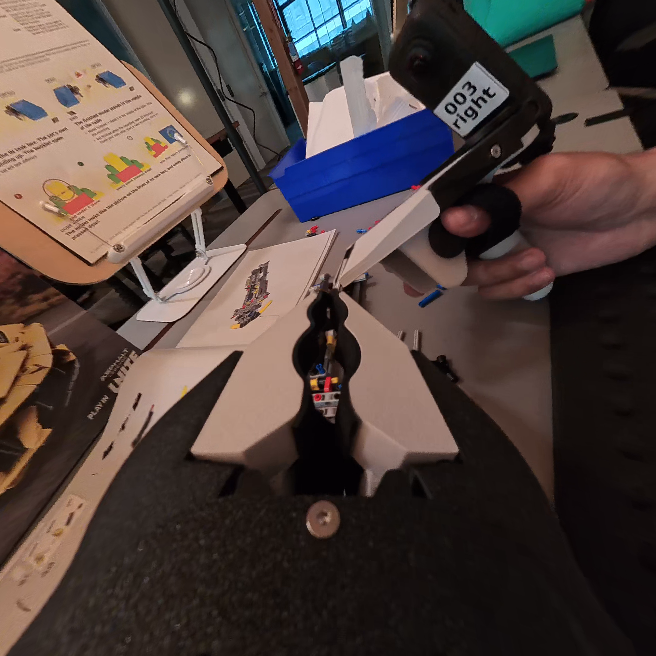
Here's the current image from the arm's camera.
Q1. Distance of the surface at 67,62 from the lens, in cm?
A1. The surface at 67,62 sits about 39.2 centimeters away.

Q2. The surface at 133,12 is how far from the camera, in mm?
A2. Roughly 3245 millimeters.

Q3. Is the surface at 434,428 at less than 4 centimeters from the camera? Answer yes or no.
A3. No

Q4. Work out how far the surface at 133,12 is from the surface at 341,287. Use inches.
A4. Approximately 210.1 inches.

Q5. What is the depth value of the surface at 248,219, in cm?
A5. I'd say 71.0 centimeters.

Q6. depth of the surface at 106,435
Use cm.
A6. The depth is 31.3 centimeters.

